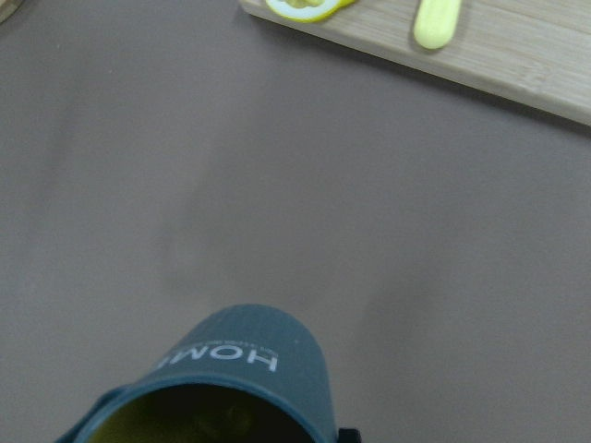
Operator: Compared to the surface at <442, 183>, how much farther from the lens is the surface at <94, 125>? No need to be exact.
Robot: I'd say 0.05 meters.
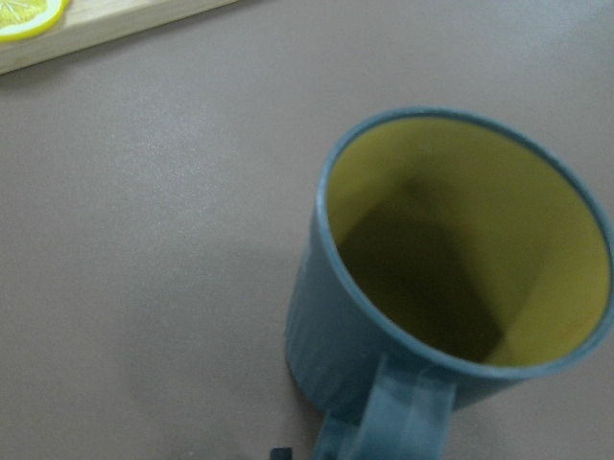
Operator: Compared to the surface at <433, 430>, how much farther from the lens is the surface at <376, 220>? No need to be exact.
Robot: I'd say 0.08 meters.
